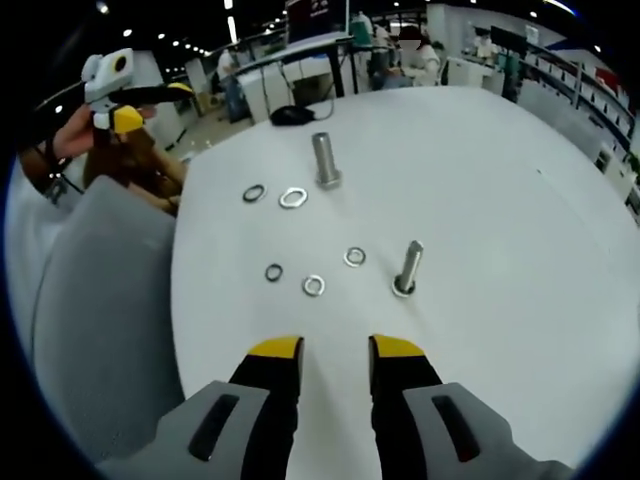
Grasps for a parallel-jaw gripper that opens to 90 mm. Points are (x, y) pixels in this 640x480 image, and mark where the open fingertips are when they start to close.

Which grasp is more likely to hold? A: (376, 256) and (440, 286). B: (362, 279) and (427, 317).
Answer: A

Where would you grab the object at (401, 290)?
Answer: [[383, 257], [435, 284]]

